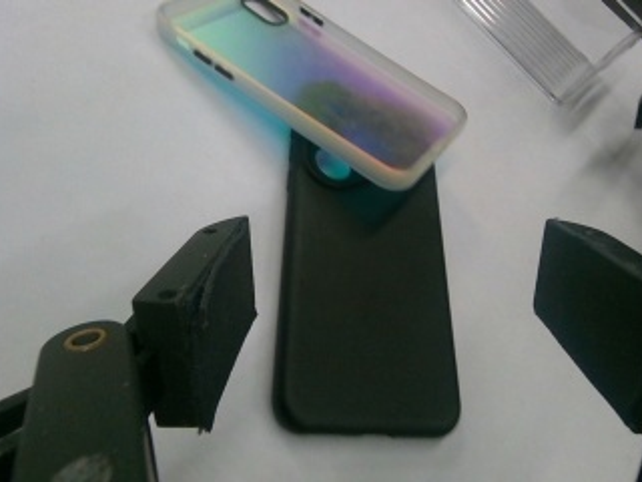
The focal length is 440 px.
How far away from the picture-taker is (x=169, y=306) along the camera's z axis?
2.66 inches

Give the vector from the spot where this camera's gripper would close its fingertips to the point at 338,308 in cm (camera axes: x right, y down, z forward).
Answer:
(-1.1, 2.5, 6.3)

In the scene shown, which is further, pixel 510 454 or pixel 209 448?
pixel 510 454

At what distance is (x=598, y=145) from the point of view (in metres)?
0.317

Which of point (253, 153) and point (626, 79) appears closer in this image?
point (253, 153)

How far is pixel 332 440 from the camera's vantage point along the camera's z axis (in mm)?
162

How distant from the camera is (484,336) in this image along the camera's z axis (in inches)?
8.09

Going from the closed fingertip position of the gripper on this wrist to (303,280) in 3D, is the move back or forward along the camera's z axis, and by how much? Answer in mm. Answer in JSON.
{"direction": "forward", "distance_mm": 63}

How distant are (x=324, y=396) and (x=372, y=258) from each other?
6.2 centimetres

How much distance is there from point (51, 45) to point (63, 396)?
0.188 meters

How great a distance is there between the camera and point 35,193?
164 millimetres

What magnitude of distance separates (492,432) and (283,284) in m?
0.113

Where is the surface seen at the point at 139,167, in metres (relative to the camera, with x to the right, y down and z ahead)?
(-0.073, -0.030, 0.182)

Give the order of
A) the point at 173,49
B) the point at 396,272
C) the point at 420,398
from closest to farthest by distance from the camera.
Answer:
the point at 420,398
the point at 396,272
the point at 173,49

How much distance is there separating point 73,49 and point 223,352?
175mm

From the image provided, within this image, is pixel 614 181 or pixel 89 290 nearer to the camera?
pixel 89 290

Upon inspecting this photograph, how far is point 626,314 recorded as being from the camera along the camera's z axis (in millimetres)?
72

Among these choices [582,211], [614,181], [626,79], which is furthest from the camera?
[626,79]

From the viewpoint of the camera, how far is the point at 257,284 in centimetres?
17.8

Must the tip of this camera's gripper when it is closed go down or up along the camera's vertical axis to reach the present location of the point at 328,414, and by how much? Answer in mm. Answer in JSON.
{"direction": "down", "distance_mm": 60}

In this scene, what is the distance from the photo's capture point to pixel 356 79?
0.235m

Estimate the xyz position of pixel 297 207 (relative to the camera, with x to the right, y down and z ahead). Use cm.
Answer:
(-0.9, -1.4, 18.7)

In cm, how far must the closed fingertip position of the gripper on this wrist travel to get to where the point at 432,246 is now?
9.9

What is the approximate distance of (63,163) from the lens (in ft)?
0.563

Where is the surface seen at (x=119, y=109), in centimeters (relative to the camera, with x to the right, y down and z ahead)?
(-8.5, -5.6, 19.0)

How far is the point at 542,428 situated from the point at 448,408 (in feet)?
0.199

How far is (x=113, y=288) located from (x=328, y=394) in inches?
3.36
